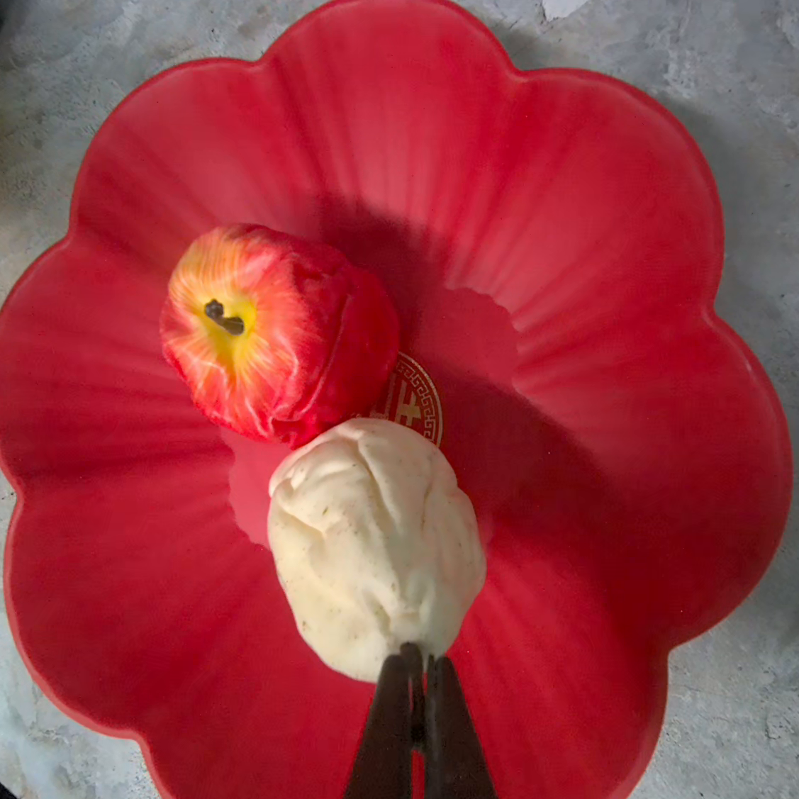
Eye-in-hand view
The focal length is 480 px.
(1) To make the centring error on the red apple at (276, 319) worse, should the camera be rotated left or right?
Solution: right
(2) If the red apple were slid sideways to the farther side edge of the photo, which edge would it reach, right or left?
Solution: right
